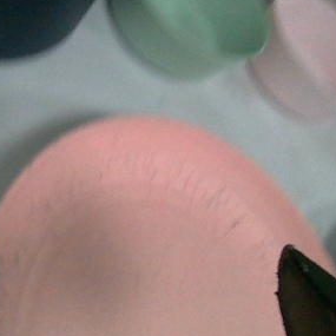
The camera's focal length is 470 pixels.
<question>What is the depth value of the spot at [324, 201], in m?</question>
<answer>about 0.386 m</answer>
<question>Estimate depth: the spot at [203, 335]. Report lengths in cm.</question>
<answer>about 24.7 cm</answer>
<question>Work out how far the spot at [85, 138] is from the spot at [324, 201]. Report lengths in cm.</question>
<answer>about 23.0 cm</answer>
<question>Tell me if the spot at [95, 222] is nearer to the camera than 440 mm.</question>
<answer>yes</answer>
